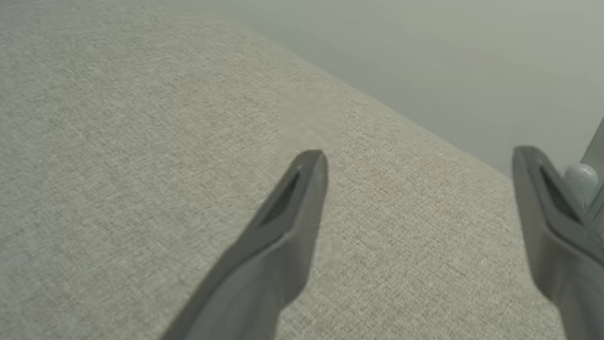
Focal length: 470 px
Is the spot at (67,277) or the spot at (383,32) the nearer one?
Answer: The spot at (67,277)
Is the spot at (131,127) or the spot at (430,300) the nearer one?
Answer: The spot at (430,300)
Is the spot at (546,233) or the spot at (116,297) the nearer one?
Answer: The spot at (546,233)
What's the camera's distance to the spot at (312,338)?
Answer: 180 millimetres
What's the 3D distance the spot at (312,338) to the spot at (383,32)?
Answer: 521 millimetres
